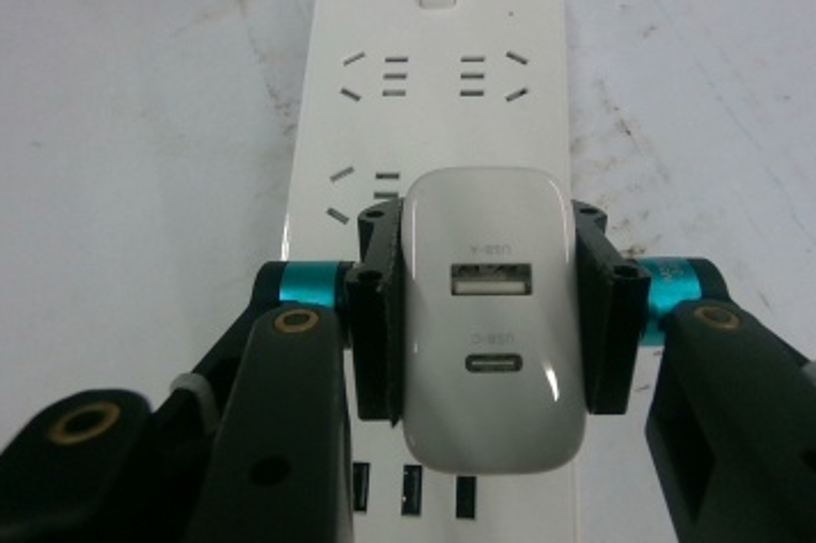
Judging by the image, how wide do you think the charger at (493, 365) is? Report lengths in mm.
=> 33 millimetres.
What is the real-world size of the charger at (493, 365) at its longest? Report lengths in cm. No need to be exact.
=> 6 centimetres.
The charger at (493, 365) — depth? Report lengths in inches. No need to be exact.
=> 4 inches.
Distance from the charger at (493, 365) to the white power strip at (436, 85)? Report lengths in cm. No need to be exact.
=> 10 centimetres.
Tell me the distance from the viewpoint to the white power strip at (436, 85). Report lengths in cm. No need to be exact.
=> 16 centimetres.
